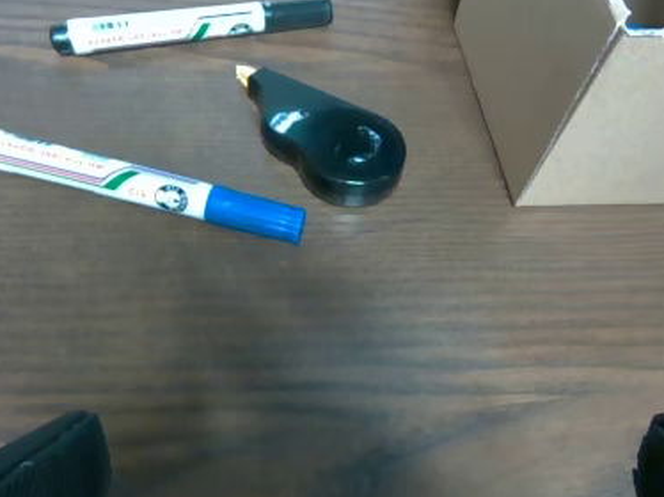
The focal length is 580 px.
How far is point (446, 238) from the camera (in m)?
0.25
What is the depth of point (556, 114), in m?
0.22
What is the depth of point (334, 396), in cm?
20.6
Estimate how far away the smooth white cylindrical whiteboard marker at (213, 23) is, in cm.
28.6
